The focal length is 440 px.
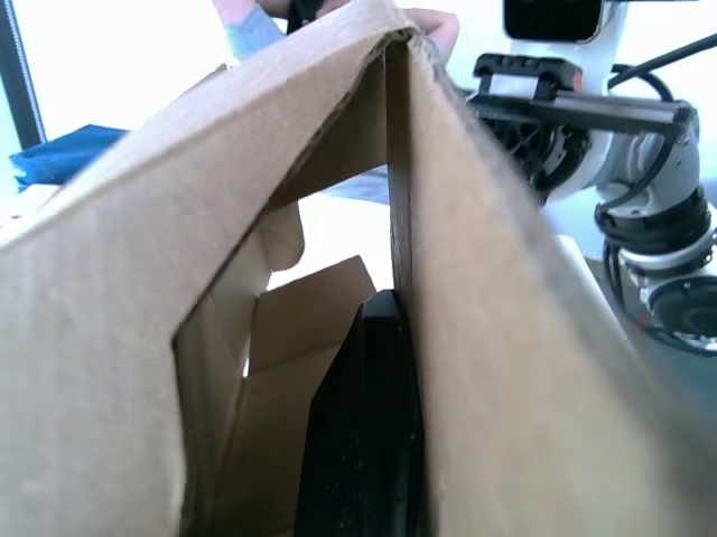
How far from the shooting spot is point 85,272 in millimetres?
51

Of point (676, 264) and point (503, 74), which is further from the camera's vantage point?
point (676, 264)

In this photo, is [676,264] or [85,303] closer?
[85,303]

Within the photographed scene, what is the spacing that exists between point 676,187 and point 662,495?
0.946ft

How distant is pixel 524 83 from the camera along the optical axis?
166 millimetres

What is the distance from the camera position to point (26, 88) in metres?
0.872

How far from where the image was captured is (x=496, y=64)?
17.5 centimetres

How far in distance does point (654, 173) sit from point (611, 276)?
0.354ft

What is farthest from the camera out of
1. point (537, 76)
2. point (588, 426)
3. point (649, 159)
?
point (649, 159)

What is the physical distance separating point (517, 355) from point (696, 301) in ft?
1.135

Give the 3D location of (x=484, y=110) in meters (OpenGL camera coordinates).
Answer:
(0.049, 0.061, -0.172)

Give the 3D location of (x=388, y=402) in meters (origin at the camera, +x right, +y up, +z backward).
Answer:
(0.004, -0.019, -0.061)

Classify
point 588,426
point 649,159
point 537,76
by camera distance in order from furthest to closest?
point 649,159
point 537,76
point 588,426

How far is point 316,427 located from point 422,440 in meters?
0.015

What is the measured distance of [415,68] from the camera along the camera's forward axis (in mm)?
61

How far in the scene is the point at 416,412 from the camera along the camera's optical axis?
6.1 cm

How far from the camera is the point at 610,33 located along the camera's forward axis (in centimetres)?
17.1

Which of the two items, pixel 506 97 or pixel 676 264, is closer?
pixel 506 97

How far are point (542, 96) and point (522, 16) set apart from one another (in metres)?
0.042

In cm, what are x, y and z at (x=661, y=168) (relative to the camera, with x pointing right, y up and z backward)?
(17.4, 5.6, -25.1)

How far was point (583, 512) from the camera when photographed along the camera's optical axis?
3.7 centimetres

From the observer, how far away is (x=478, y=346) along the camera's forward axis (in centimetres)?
5.0

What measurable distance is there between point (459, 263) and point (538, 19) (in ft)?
0.550
